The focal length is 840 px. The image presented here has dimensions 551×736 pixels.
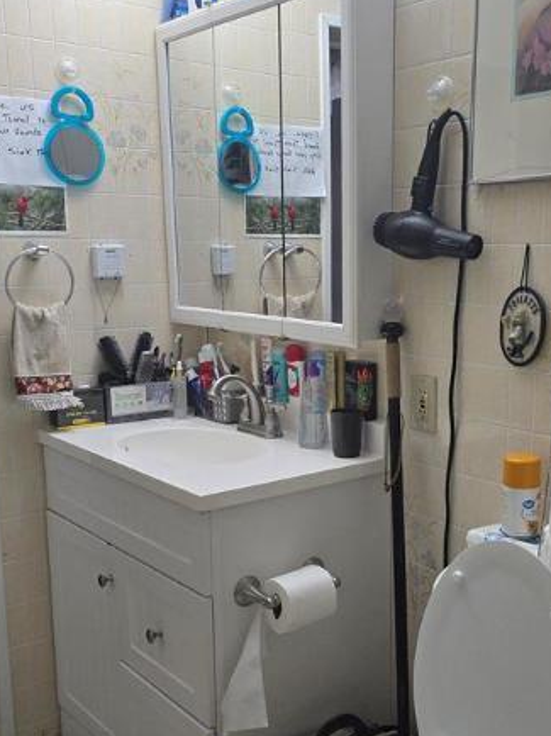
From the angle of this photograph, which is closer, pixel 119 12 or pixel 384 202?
pixel 384 202

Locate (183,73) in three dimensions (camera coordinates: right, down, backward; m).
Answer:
(-0.23, -0.74, -2.19)

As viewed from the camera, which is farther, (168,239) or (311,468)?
(168,239)

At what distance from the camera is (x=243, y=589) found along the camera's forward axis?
1.57 meters

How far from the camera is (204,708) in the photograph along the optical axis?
5.25 ft

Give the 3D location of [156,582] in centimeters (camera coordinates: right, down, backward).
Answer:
(-24, 44, -172)

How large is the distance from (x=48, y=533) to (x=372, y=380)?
96 cm

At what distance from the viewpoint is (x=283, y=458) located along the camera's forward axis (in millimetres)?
1808

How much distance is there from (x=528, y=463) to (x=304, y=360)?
2.34 feet

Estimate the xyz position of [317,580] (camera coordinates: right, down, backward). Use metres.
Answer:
(0.08, 0.40, -1.56)

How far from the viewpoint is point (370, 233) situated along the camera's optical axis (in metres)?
1.72

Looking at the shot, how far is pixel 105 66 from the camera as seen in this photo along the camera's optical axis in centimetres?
219

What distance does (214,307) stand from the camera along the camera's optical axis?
221cm

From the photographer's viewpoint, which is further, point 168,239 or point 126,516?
point 168,239

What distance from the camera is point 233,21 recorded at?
201 cm

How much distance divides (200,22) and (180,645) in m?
1.43

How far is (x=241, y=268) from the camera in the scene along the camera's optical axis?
2.11 meters

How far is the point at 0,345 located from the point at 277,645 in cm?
100

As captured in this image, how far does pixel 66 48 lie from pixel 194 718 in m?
1.57

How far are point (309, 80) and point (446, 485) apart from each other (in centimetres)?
90

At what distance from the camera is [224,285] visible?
7.11 ft
